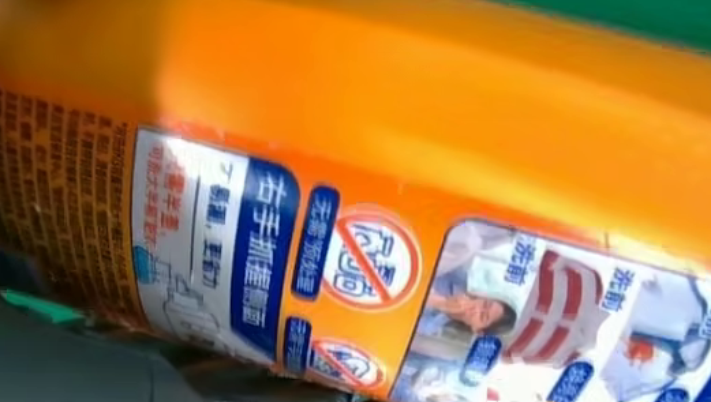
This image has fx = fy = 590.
The surface at x=249, y=224 is how far from the camera (centimetres)?
10.0
Let me know the depth of the surface at x=457, y=259. Measure in centimetres.
9.5
What distance is the surface at x=560, y=145 from the camera at (centimetres)?
9.1
Depth reading at the surface at x=212, y=60 (centimetres)?
9.6
What is the distance between the camera and the surface at x=243, y=130 (centimetres)?
9.6
The surface at x=617, y=342 — depth (centimetres)?
9.5
What distance is the surface at x=375, y=196 from the camera at (centimetres)?
9.4
